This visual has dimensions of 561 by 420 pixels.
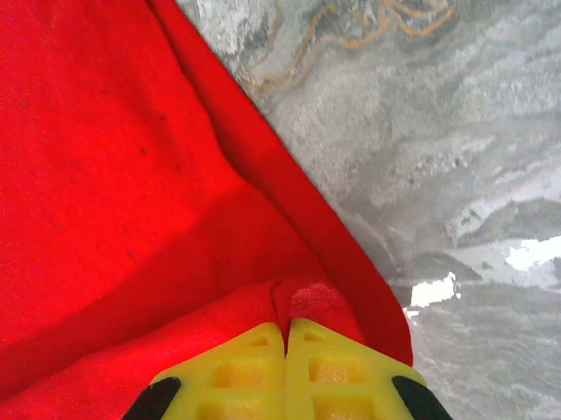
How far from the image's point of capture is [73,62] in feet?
0.534

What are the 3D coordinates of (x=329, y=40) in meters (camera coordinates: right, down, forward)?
(0.018, -0.063, 0.126)

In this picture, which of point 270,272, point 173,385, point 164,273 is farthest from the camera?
point 164,273

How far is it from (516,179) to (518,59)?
40 mm

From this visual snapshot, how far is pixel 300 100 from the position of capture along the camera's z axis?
13.6 centimetres

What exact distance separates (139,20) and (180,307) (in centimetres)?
13.7

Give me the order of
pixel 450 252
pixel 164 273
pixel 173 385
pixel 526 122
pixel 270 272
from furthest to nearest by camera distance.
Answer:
pixel 164 273, pixel 270 272, pixel 450 252, pixel 526 122, pixel 173 385

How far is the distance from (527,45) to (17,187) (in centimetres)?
25.1

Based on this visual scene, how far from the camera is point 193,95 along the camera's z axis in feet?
0.486

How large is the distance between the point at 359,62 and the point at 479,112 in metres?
0.045

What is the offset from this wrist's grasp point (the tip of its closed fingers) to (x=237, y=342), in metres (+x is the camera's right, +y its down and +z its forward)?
(-0.011, -0.005, -0.014)

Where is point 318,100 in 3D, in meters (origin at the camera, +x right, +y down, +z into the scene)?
(0.014, -0.043, 0.134)

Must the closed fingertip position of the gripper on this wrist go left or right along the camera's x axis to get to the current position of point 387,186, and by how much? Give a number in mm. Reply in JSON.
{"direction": "right", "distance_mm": 40}

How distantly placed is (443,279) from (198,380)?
11.0 cm

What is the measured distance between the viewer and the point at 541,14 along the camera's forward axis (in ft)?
0.342

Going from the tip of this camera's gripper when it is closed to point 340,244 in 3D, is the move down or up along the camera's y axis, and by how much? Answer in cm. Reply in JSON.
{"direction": "up", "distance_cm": 2.1}

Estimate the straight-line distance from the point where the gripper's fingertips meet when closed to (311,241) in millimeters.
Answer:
61

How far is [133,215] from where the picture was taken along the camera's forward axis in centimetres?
17.8

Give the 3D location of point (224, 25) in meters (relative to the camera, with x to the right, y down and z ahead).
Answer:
(-0.023, -0.075, 0.137)

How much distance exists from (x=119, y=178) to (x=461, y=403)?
0.195 metres

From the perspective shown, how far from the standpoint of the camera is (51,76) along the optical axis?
17.0 centimetres

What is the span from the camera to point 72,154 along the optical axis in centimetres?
18.1

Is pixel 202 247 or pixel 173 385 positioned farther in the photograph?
pixel 202 247

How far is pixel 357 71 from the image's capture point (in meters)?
0.126

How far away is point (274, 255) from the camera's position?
0.508 feet

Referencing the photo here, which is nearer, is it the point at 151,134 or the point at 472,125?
the point at 472,125

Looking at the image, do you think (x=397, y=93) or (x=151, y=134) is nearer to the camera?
(x=397, y=93)
